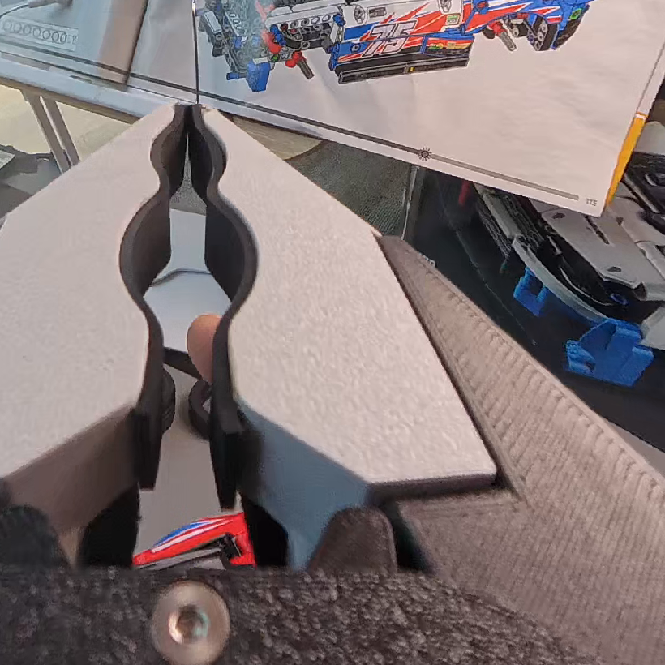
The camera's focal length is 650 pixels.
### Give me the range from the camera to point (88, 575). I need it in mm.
Around 56 millimetres.

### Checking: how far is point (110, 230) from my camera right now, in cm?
Looks like 9.0 centimetres.

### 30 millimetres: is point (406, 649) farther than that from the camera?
yes

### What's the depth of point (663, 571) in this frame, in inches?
2.8 inches.

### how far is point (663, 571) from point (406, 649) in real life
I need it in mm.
It's about 26 millimetres.

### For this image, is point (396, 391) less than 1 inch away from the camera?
no

